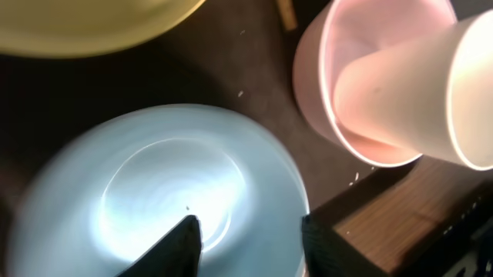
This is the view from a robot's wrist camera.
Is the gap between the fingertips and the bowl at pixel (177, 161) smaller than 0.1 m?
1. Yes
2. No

1

